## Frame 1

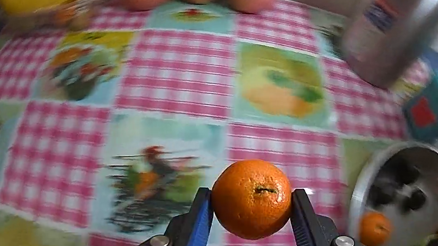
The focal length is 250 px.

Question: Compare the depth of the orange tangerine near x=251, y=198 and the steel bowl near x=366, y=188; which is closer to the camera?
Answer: The orange tangerine.

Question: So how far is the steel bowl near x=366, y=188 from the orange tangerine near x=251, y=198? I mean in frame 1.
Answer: 6.2 inches.

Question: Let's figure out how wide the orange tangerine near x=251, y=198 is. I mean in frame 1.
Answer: 1.5 inches.

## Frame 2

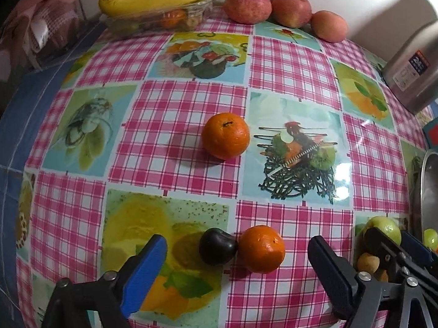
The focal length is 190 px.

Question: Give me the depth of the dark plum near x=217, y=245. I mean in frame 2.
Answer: 5.1 inches.

